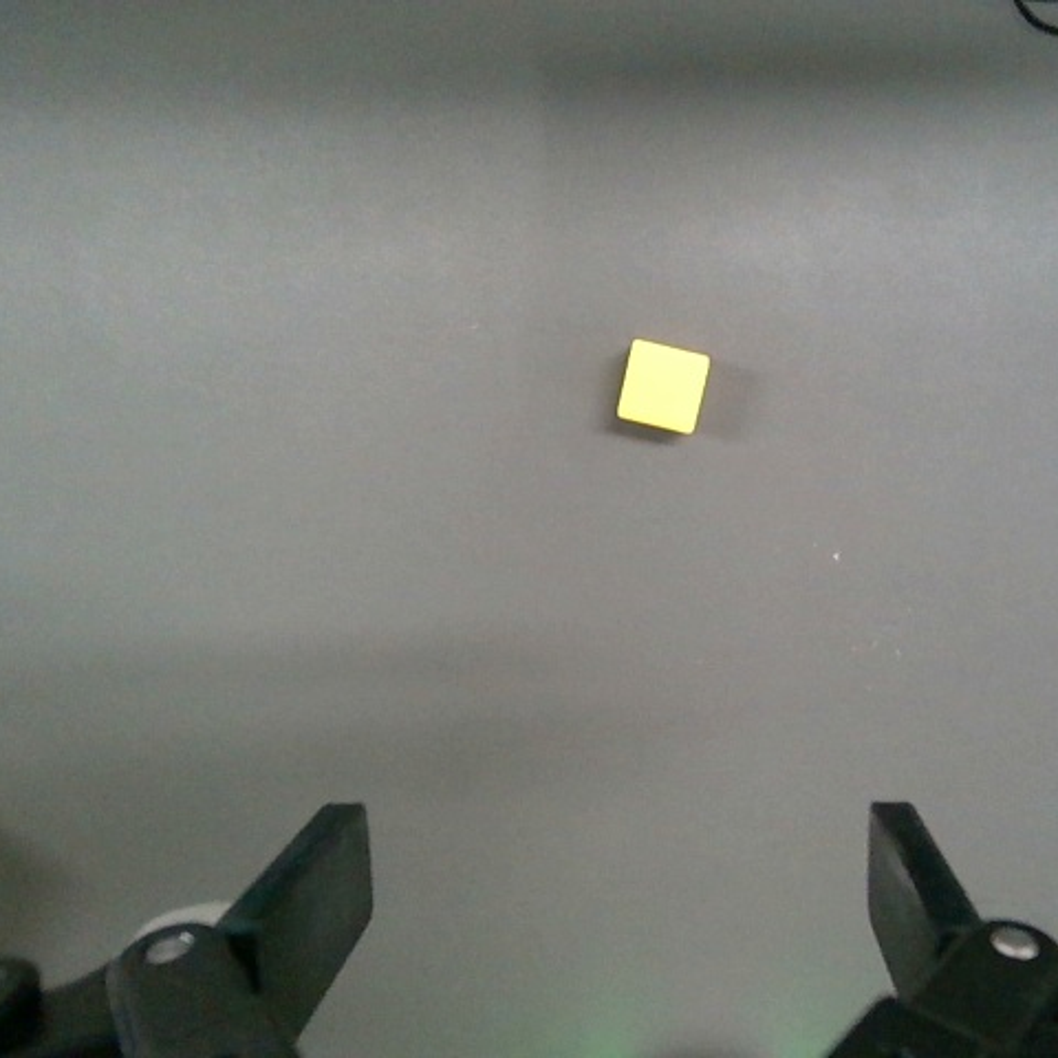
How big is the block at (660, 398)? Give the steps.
True size ≈ 5.1 cm
Edge pixels: (654, 427), (672, 348)
Size in the image = √((672 - 654)² + (427 - 348)²) = 81 px
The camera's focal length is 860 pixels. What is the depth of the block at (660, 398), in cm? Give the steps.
Distance from the camera = focal length · true size / size in the image = 860 · 5.1 / 81 = 54.1 cm
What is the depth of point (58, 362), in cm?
58.6
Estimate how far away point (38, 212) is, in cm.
56.8
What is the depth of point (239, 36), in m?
0.548
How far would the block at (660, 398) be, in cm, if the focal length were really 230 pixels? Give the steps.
Distance from the camera = focal length · true size / size in the image = 230 · 5.1 / 81 = 14.5 cm
